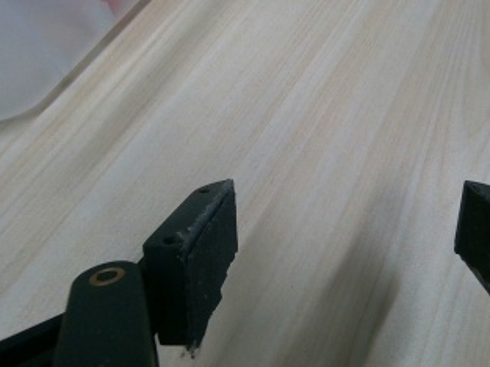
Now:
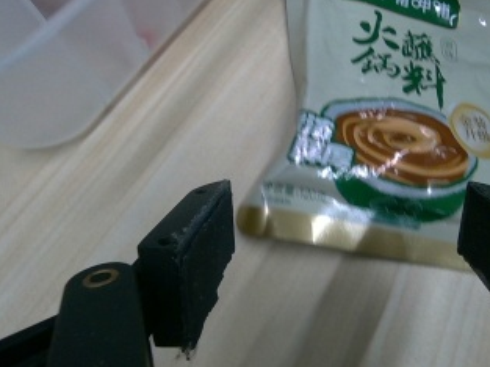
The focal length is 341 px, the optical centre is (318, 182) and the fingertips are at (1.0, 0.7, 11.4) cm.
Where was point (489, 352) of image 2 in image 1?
[477, 346]
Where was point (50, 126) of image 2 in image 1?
out of view
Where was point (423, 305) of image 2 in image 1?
[411, 298]
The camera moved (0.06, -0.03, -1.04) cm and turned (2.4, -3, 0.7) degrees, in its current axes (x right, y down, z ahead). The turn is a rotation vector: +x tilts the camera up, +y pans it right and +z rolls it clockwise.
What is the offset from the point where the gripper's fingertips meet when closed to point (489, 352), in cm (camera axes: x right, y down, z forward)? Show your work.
Match in image 1: (477, 346)
Lens distortion: small
With the camera's turn undone = (477, 346) rotated by (-2.4, 3, -0.7) degrees = (505, 367)
Shift in x = 505 − 489 = 16 px
Pixels from centre = 505 − 318 = 187 px
Depth = (focal length × move right − pixels from centre × move ahead) / shift = (341 × 0.06 − 187 × (-1.04)) / 16 = (20.46 − (-194.48)) / 16 = 214.94 / 16 = 13.4 cm
Right of the camera = (x − centre x) × depth / focal length = (489 − 318) × 13.4 / 341 = 6.7 cm
Down from the camera = (y − centre y) × depth / focal length = (352 − 182) × 13.4 / 341 = 6.7 cm
Offset = (right, down, depth) − fingertips = (6.7, 6.7, 13.4) − (1.0, 0.7, 11.4) = (5.7, 6.0, 2.0) cm
If I closed now, would that point be between the fingertips? no
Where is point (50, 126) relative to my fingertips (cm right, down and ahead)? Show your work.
Match in image 1: out of view, so can't triangulate
Estimated depth ≈ 12.1 cm
Right of the camera = (x − centre x) × depth / focal length = (50 − 318) × 12.1 / 341 = -9.5 cm
Down from the camera = (y − centre y) × depth / focal length = (126 − 182) × 12.1 / 341 = -2.0 cm
Offset = (right, down, depth) − fingertips = (-9.5, -2.0, 12.1) − (1.0, 0.7, 11.4) = (-10.5, -2.7, 0.7) cm
If I closed now, would that point be between the fingertips? no
